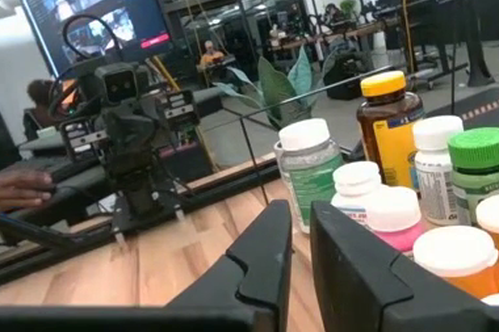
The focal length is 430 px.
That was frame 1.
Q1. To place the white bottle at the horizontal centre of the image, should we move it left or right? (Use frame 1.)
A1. Left.

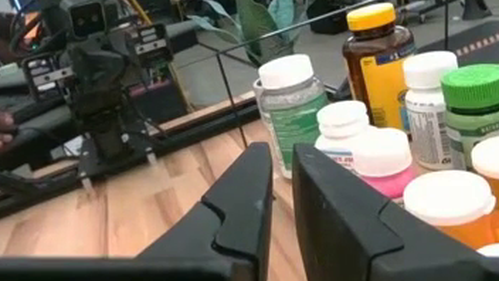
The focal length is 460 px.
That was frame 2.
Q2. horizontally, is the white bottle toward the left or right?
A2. Right.

